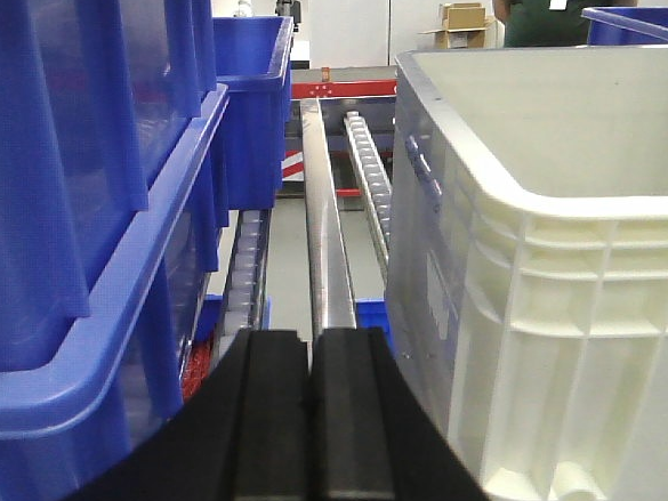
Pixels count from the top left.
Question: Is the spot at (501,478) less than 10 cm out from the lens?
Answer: No

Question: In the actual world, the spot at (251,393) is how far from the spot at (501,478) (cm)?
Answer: As the crow flies, the spot at (251,393) to the spot at (501,478) is 21.0 cm.

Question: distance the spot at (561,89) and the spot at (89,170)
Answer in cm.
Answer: The spot at (561,89) and the spot at (89,170) are 36.0 cm apart.

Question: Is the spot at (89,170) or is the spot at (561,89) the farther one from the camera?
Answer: Of the two, the spot at (89,170) and the spot at (561,89), the farther is the spot at (561,89).

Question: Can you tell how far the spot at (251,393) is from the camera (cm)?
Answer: Measured from the camera, the spot at (251,393) is 9.7 cm away.

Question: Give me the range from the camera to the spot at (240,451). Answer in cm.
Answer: The spot at (240,451) lies at roughly 8.3 cm from the camera.

